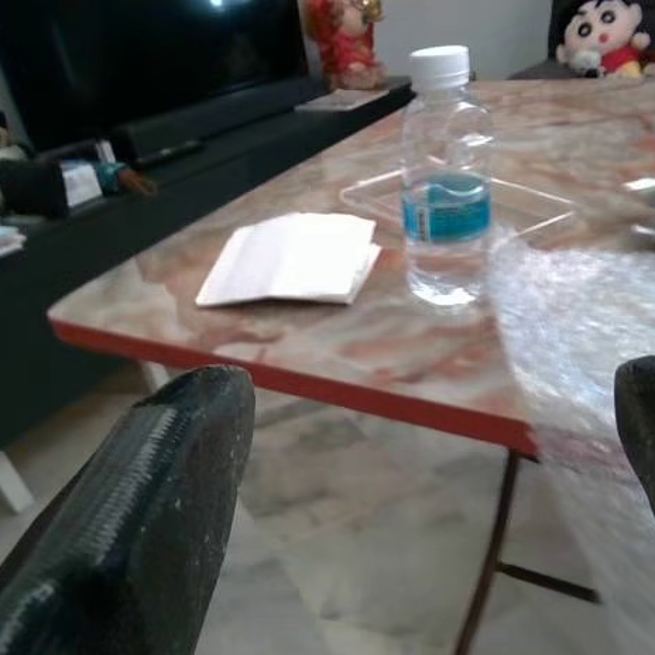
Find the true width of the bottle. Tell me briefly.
The bottle: about 46 millimeters.

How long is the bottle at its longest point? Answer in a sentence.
I'd say 137 millimeters.

